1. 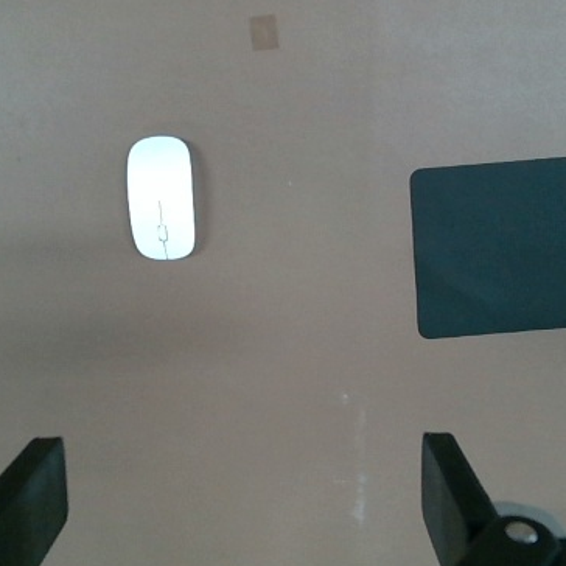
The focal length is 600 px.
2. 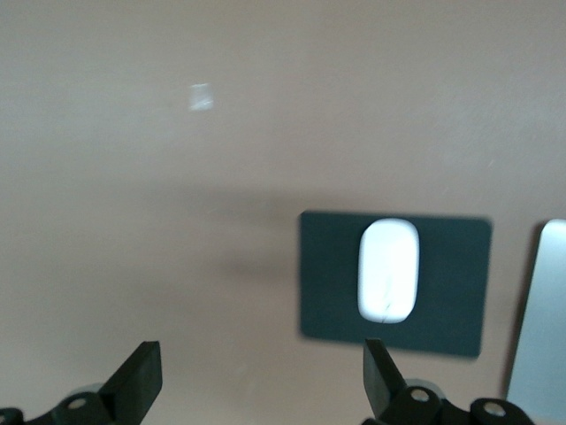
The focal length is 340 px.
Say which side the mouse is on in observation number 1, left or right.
Left.
